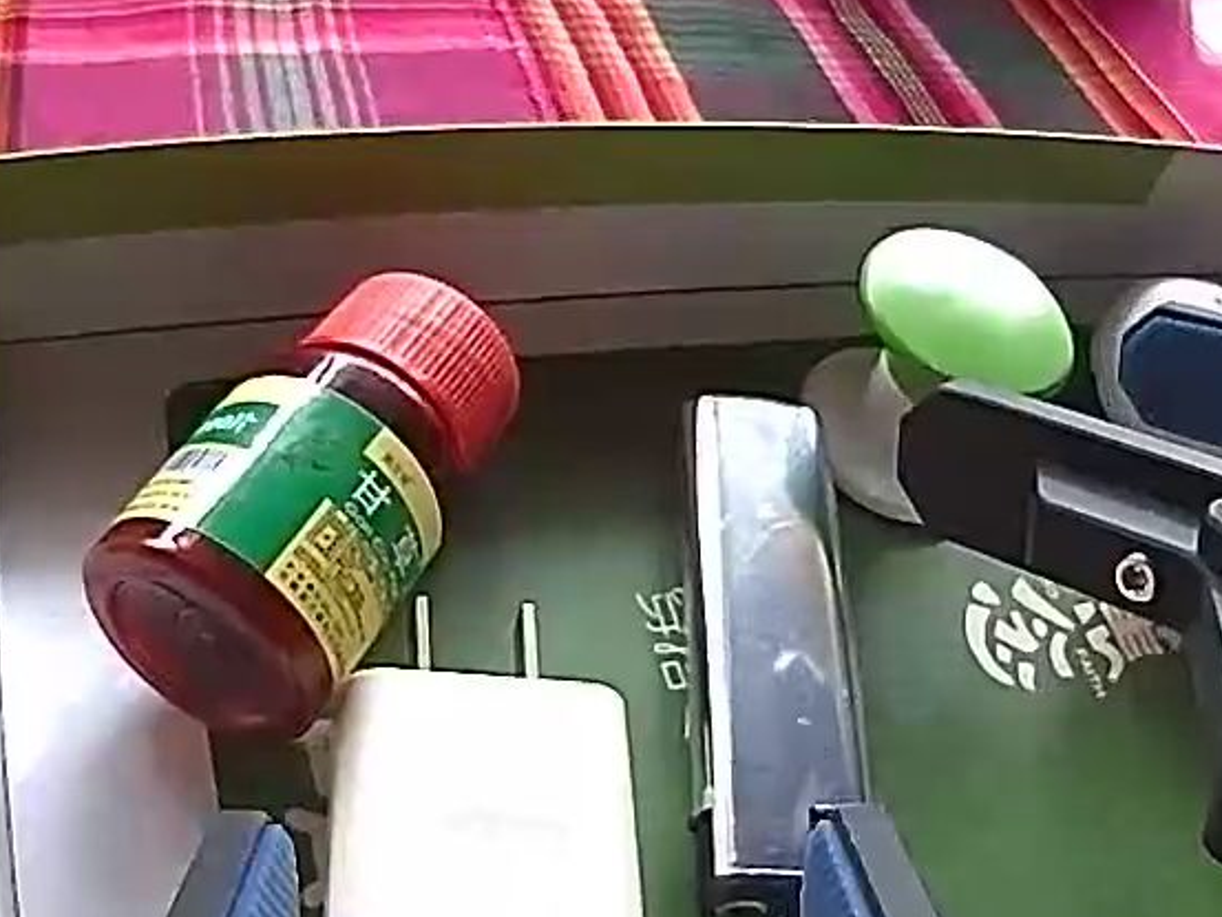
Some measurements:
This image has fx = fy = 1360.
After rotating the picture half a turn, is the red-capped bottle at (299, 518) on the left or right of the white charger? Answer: right
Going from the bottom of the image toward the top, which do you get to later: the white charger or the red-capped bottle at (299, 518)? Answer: the red-capped bottle
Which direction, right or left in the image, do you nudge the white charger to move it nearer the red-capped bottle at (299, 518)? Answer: left
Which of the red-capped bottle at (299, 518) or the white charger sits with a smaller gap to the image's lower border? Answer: the white charger
